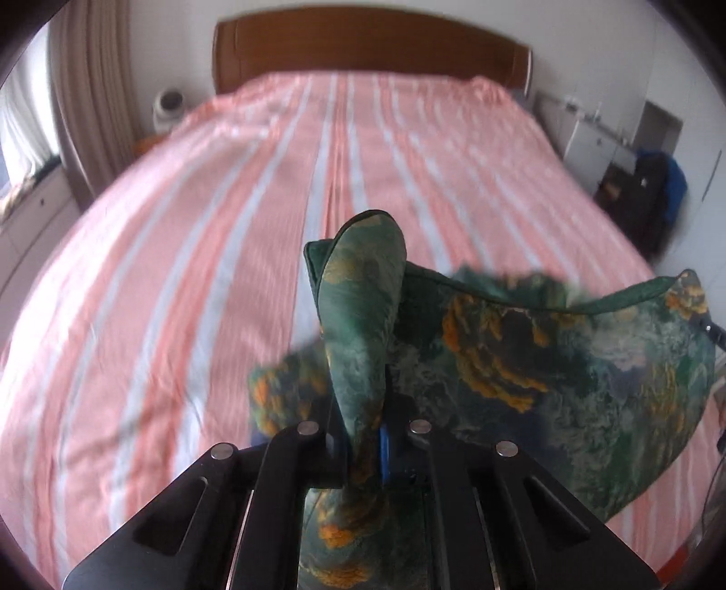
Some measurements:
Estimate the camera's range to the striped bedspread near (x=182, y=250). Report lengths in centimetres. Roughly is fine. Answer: 34 centimetres
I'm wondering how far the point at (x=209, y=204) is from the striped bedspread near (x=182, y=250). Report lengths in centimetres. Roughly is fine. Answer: 12 centimetres
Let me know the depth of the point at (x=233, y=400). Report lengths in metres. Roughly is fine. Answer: 0.23 metres
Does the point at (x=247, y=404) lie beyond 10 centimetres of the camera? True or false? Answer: true
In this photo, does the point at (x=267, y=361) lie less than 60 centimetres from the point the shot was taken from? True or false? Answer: true
